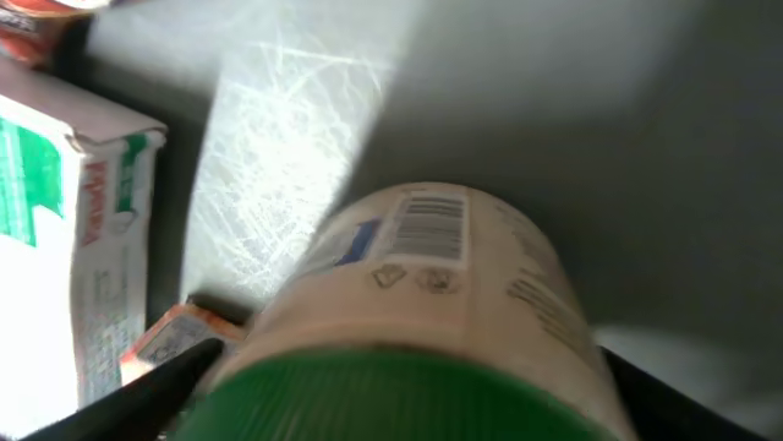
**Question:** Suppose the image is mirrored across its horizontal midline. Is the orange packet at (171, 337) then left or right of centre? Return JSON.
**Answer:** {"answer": "left"}

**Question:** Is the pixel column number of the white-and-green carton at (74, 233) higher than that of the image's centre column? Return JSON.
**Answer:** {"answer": "no"}

